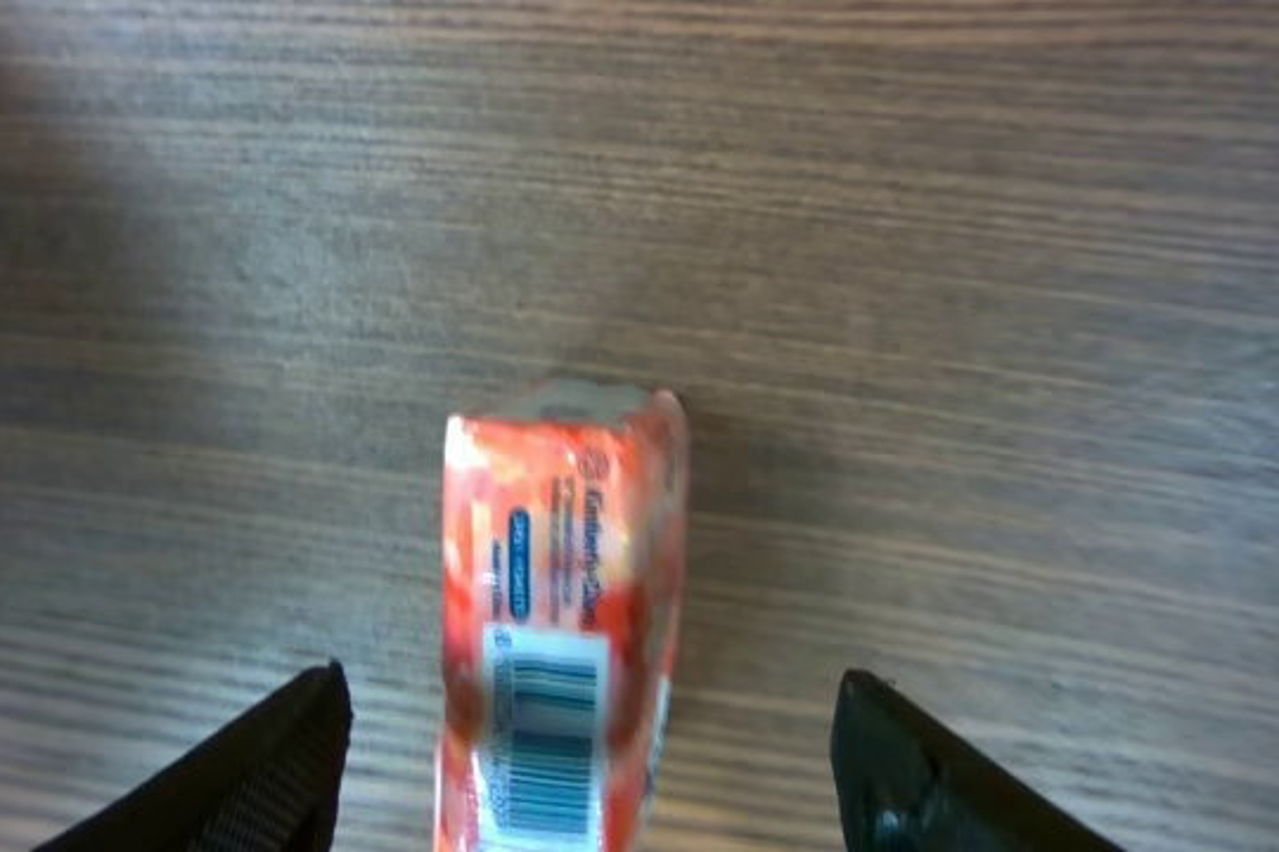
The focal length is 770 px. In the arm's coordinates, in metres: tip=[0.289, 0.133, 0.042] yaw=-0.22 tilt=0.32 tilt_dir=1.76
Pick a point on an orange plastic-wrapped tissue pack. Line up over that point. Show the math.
Orange plastic-wrapped tissue pack: pixel (562, 462)
Where the gripper would land: (587, 705)
Offset right in the picture ≈ -0.002 m
Offset up in the picture ≈ 0.031 m
Picture right, in the arm's axes = (cos(yaw), sin(yaw)) = (cos(-0.22), sin(-0.22)) = (0.976, -0.218)
Picture up, in the arm's axes = (-sin(yaw), cos(yaw)) = (0.218, 0.976)
Move = offset right × picture right + offset up × picture up = -0.002 × (0.976, -0.218) + 0.031 × (0.218, 0.976) = (0.005, 0.031) m
Target = tip + move = (0.289, 0.133) + (0.005, 0.031) = (0.294, 0.164) m
Length of the move = √(0.005² + 0.031²) = 0.031 m
Lined up before moving (within 0.02 m)? 0.031 ≥ 0.02, so no
